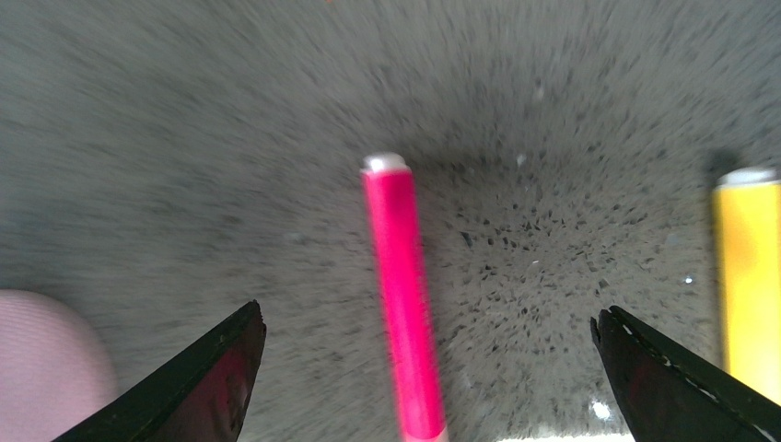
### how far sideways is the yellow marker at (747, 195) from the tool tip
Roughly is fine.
10 cm right.

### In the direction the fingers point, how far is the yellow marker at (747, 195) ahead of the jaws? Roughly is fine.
4 cm.

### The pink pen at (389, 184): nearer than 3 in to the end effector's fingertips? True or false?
True.

